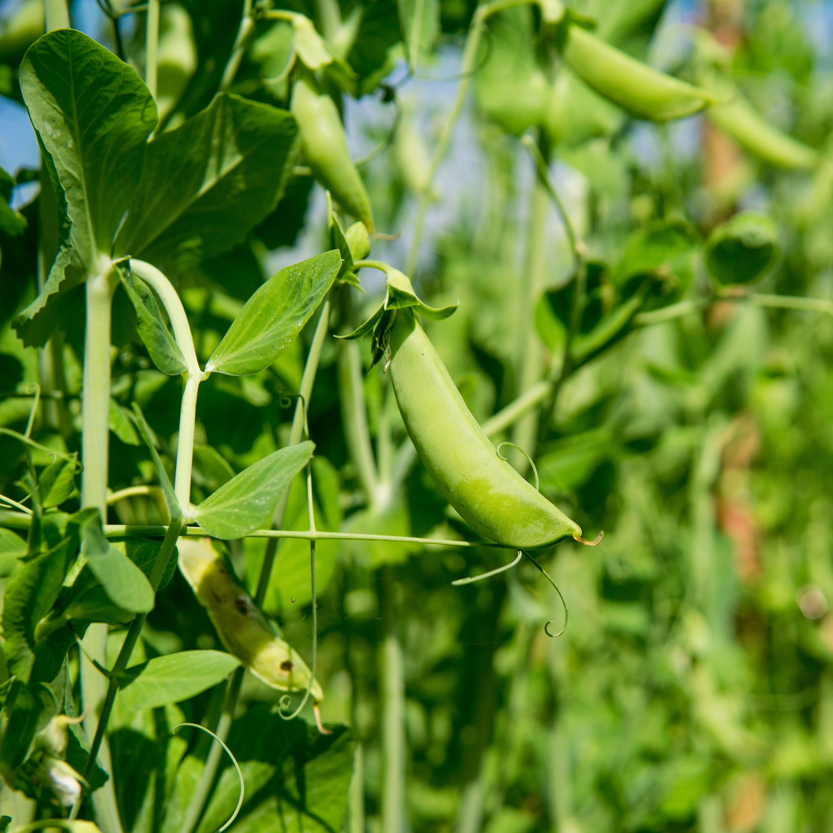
**Question:** How far does the thin green stem located at (x=299, y=535) extend at its longest? (Unit: meters)
**Answer:** 0.127 m

**Question:** What size is the large pea pod located at (x=465, y=449) along its longest edge? (Unit: meters)
**Answer:** 0.070 m

**Question:** Find the true width of the thin green stem located at (x=299, y=535). (Unit: meters)
**Answer:** 0.002 m

**Question:** What's the actual width across the large pea pod located at (x=465, y=449)? (Unit: meters)
**Answer:** 0.018 m

**Question:** Using depth, how far is the thin green stem located at (x=299, y=535) from the sunlit leaf located at (x=208, y=181)? (Unit: meters)
**Answer:** 0.115 m

**Question:** How wide is the sunlit leaf located at (x=208, y=181) where the fingers would close on it? (Unit: meters)
**Answer:** 0.039 m

**Question:** Longest visible extent of the broad green leaf located at (x=83, y=151)? (Unit: meters)
**Answer:** 0.081 m

